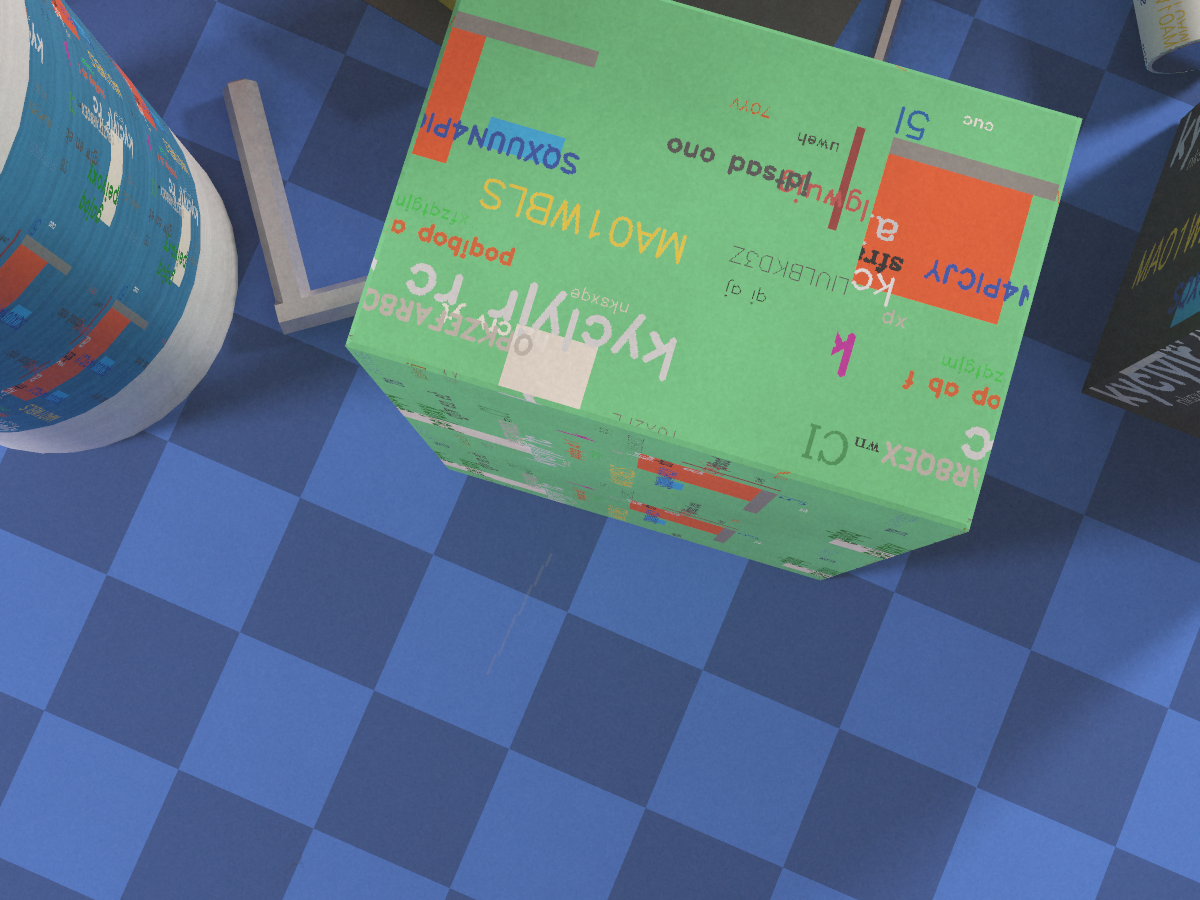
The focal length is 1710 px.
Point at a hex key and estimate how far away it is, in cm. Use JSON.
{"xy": [279, 221], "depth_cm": 41.7}
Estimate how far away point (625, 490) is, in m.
0.337
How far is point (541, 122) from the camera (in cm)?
25.2
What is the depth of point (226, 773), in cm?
40.9
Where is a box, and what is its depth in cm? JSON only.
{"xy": [711, 276], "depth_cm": 24.9}
